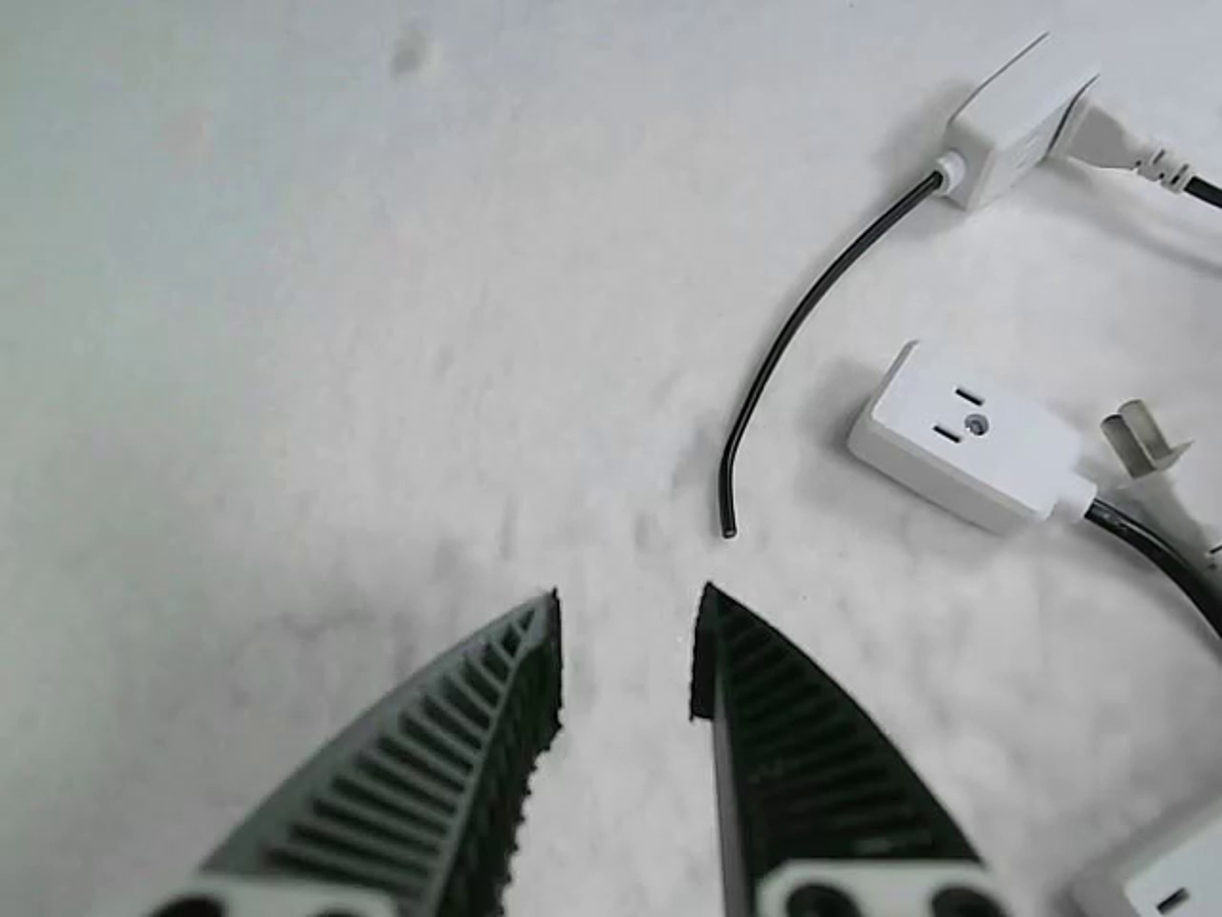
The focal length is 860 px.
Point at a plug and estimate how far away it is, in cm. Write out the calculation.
Position in the image: (990, 457)
Edges: (876, 393), (1085, 508)
Span in the image = √((1085 − 876)² + (508 − 393)²) = 239 px
Real span ≈ 5.5 cm
Distance from the camera = focal length × real span / span in the image = 860 × 5.5 / 239 = 19.8 cm
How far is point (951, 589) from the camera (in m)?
0.213
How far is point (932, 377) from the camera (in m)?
0.215
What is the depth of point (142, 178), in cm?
29.6
